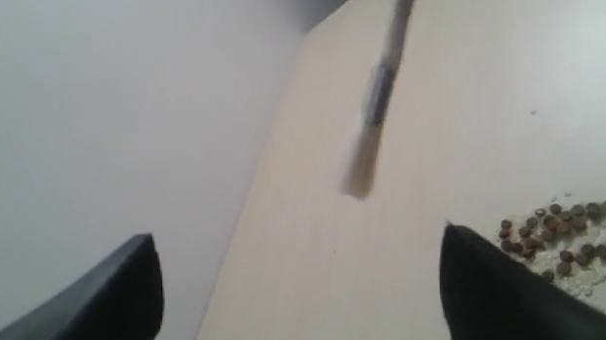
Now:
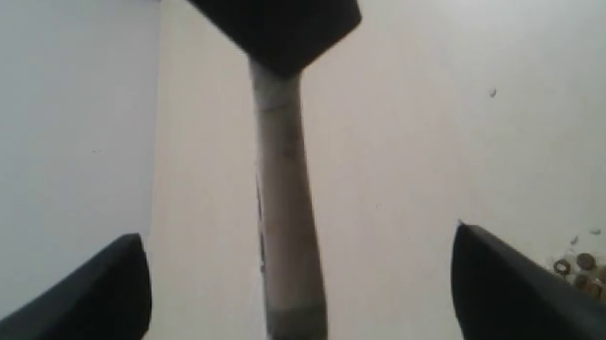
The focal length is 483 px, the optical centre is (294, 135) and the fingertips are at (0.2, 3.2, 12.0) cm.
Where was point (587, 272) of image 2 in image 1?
[555, 215]
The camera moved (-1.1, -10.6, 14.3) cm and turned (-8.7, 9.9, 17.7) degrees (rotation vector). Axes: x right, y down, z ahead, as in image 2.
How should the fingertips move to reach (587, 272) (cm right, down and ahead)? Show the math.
In image 1: (555, 215)
Lens distortion: small
Without the rotation = (555, 215) rotated by (8.7, -9.9, -17.7) degrees = (456, 74)
Disparity in y = 74 - 272 = -198 px
Pixels from centre = 74 - 135 = -61 px
Depth = (focal length * move down - pixels from centre * move ahead) / disparity = (483 * (-10.6) - (-61) * 14.3) / (-198) = (-5119.8 - (-872.3)) / (-198) = -4247.5 / (-198) = 21.5 cm
Right of the camera ~ 12.9 cm
Down from the camera ~ 6.0 cm
Offset = (right, down, depth) - fingertips = (12.9, 6.0, 21.5) - (0.2, 3.2, 12.0) = (12.7, 2.8, 9.5) cm
Would the fingertips close on that exact spot? no
